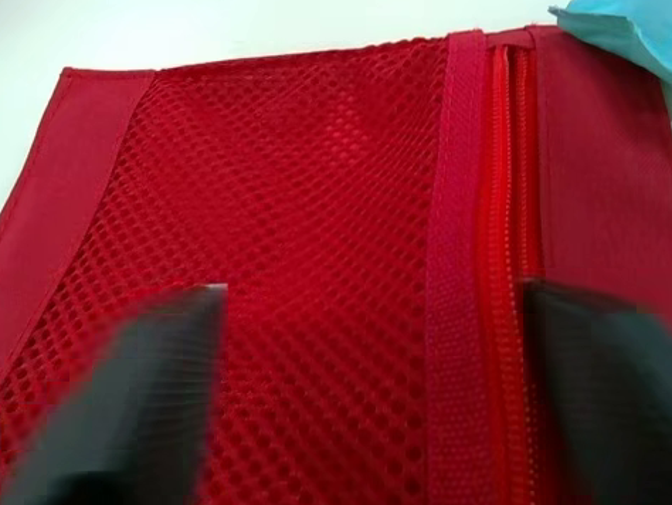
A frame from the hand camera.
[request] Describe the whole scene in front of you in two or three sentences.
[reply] A red fabric item with a mesh panel and a red zipper lies on a pale surface. Two dark, blurry gripper fingers reach in from the lower left and lower right, and part of something light blue shows in the top right corner.
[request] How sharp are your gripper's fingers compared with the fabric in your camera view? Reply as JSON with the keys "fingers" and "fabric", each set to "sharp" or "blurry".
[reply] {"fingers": "blurry", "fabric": "sharp"}
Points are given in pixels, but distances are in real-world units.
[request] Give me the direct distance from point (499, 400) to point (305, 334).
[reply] 41 mm
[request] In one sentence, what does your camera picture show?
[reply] It shows a close view of a red mesh fabric item with a zipper, between two dark, blurry gripper fingers.
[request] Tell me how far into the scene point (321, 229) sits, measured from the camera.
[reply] 136 mm
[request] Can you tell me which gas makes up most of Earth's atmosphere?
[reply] Nitrogen makes up most of Earth's atmosphere.
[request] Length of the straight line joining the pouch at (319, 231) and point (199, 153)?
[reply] 53 mm
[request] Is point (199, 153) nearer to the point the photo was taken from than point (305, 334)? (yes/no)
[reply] no
